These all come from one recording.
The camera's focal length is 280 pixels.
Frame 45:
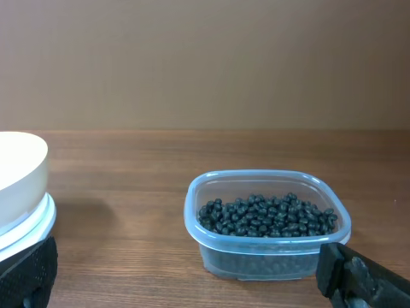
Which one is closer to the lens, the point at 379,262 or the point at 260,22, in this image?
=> the point at 379,262
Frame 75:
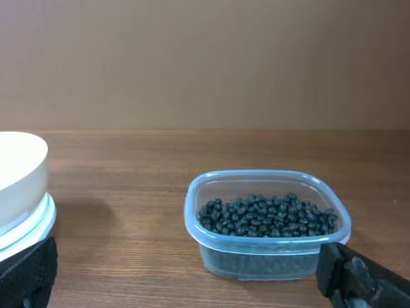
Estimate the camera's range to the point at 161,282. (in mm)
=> 287 millimeters
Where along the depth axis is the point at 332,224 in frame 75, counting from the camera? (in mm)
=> 283 millimeters
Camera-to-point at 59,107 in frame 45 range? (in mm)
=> 600 millimeters
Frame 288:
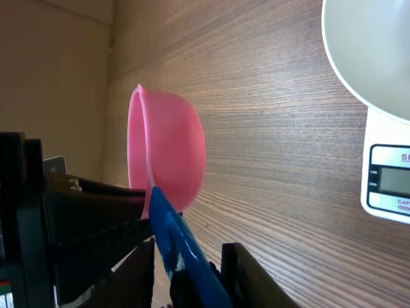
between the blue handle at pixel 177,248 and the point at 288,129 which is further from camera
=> the point at 288,129
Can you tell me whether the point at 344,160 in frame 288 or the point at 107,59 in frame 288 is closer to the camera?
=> the point at 344,160 in frame 288
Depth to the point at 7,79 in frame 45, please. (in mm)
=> 566 millimeters
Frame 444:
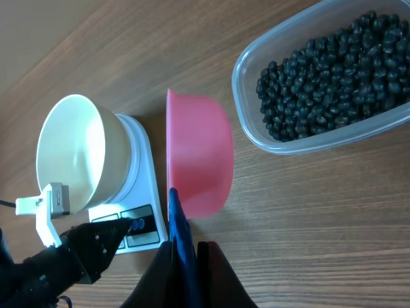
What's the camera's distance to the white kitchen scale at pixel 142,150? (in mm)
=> 406 millimeters
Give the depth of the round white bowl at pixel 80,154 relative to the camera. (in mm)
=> 451 millimeters
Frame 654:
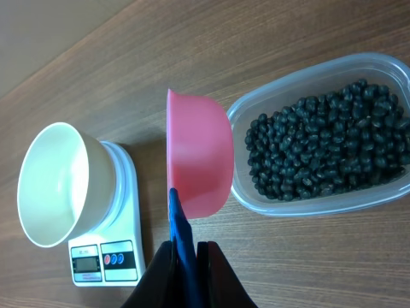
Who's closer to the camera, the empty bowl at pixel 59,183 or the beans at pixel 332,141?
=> the beans
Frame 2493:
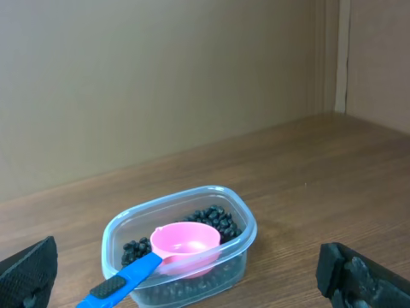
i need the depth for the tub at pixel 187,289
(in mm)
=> 263 millimeters
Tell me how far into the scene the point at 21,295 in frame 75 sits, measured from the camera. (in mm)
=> 75 millimeters
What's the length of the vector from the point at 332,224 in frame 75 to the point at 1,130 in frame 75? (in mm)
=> 704 millimeters
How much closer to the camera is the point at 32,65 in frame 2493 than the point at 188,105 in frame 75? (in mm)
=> 113 millimeters
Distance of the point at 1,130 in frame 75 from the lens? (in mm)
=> 622 millimeters
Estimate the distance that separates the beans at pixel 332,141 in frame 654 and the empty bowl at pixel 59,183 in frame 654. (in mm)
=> 400 millimeters
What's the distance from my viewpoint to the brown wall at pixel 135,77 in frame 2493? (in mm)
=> 557 millimeters
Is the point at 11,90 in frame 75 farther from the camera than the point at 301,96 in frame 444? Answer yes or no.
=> yes
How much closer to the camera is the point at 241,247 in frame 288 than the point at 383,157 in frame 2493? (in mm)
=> 406 millimeters
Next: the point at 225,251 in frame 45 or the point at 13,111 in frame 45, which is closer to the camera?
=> the point at 225,251 in frame 45
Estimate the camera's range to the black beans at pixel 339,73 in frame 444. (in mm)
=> 242 millimeters
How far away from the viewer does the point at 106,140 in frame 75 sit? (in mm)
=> 578 millimeters
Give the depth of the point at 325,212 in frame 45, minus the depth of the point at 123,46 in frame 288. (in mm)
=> -421 millimeters
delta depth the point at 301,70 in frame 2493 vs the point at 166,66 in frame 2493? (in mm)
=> 97 millimeters
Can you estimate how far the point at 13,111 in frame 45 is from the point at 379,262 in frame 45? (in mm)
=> 724 millimeters
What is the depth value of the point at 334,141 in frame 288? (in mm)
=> 287 millimeters
